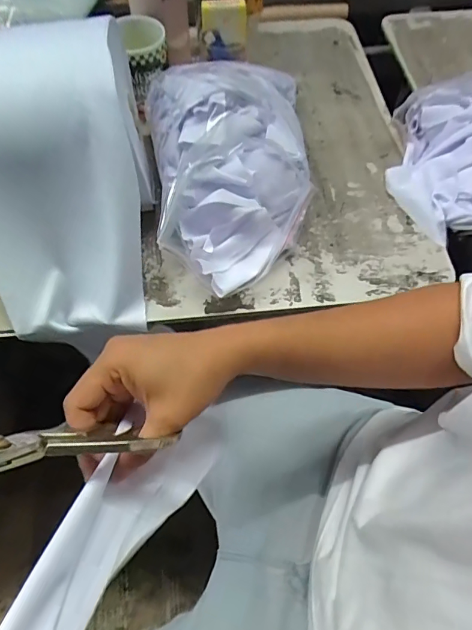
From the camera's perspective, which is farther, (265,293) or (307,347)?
(265,293)

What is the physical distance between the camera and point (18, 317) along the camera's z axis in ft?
1.545

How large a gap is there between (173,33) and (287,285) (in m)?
0.432

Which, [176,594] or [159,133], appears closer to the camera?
[159,133]

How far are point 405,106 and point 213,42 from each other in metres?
0.262

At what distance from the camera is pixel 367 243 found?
52.3 cm

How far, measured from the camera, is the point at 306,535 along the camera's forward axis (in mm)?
480

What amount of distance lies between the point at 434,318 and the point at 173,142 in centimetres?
31.0

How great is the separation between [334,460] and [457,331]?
0.707 feet

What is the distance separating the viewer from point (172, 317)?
47.9 centimetres

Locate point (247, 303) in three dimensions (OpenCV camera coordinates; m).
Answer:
(0.013, -0.012, 0.489)

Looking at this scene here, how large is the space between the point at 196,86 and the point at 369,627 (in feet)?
1.707

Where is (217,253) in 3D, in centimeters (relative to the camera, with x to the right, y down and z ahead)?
(-2.0, -6.5, 47.9)

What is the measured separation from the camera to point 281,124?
50.1 centimetres

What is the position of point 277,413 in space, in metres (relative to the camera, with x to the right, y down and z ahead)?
(0.055, 0.131, 0.595)

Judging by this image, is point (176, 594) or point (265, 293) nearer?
point (265, 293)

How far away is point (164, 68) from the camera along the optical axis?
58.8cm

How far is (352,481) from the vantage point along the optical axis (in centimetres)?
46.4

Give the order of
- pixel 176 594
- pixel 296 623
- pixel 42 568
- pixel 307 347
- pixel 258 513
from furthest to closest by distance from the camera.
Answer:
pixel 176 594
pixel 258 513
pixel 296 623
pixel 307 347
pixel 42 568

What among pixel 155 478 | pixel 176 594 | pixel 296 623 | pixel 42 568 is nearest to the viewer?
pixel 42 568

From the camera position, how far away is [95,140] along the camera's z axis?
0.425 meters

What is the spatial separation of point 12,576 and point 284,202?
109.4 centimetres

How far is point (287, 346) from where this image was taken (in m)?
0.356
